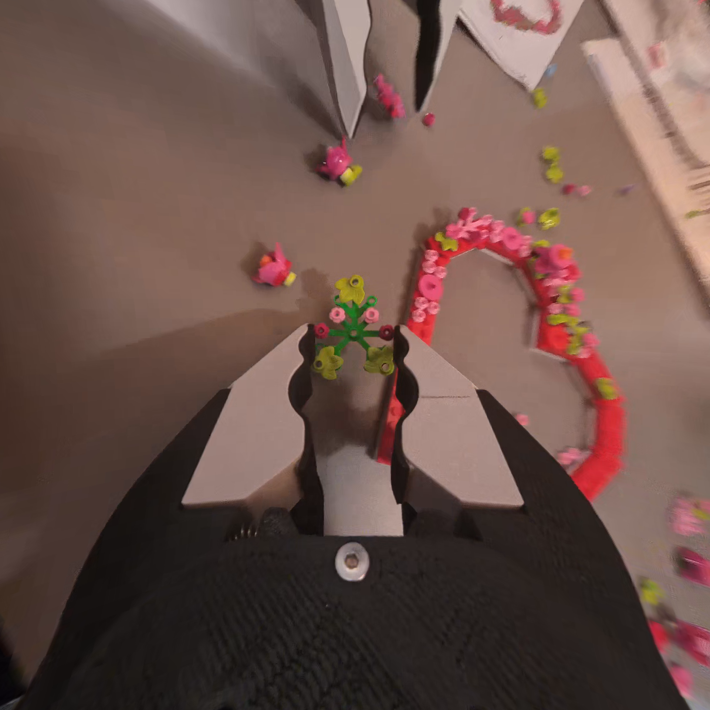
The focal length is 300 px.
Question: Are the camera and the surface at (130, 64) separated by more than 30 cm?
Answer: No.

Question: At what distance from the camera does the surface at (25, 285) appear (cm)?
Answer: The range from the camera to the surface at (25, 285) is 13.0 cm.

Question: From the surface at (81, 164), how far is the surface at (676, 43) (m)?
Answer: Between the surface at (81, 164) and the surface at (676, 43), the distance is 0.529 m.

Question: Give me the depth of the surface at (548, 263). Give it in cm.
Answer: Seen from the camera, the surface at (548, 263) lies at a depth of 19.1 cm.

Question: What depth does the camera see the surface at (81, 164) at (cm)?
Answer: In this image, the depth of the surface at (81, 164) is roughly 14.3 cm.

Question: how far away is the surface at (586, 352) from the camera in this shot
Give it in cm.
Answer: From the lens, the surface at (586, 352) is about 19.7 cm away.

